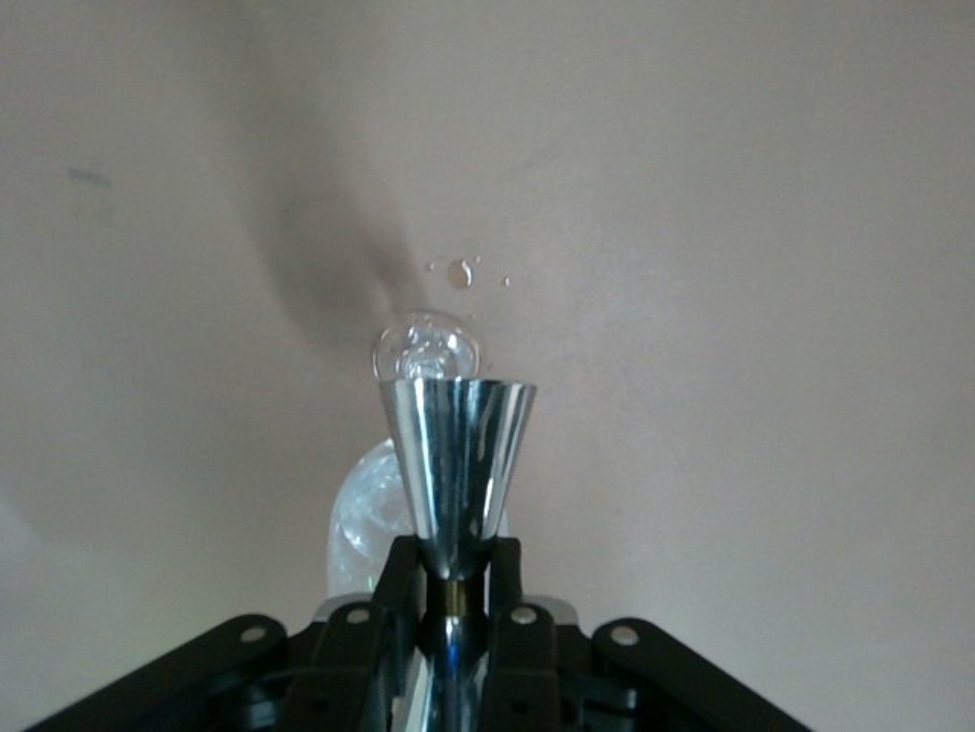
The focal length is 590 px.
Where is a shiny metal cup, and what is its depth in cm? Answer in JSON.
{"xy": [454, 427], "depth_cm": 14.0}
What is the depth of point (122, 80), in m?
0.283
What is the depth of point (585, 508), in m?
0.459
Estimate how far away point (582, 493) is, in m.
0.451
